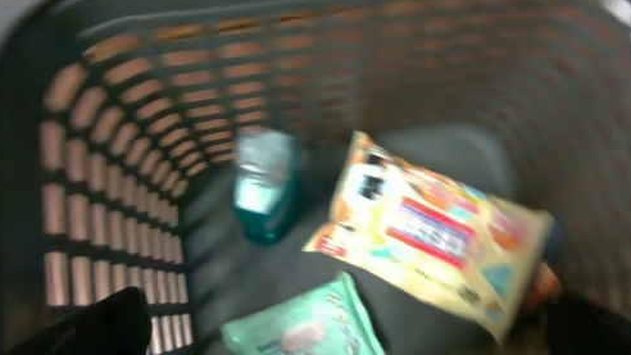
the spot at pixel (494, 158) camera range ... 18 in.
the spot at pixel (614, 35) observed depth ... 11 in.
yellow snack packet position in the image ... (431, 242)
